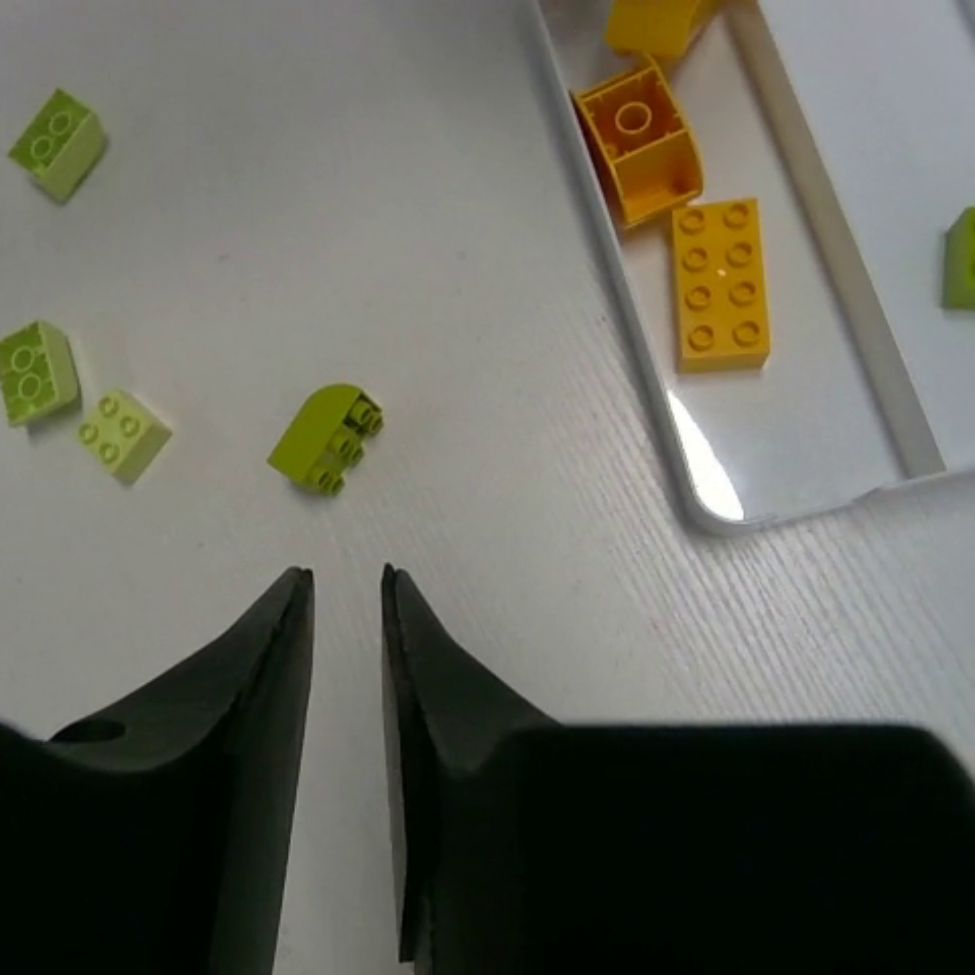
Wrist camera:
- Considering only horizontal position, should the square green lego at column 120, row 435 be moved right or left to be centred in the frame?
- right
- Holding the gripper in place, would the lime green lego at column 61, row 143 need a rightward shift to come in line with it?
- yes
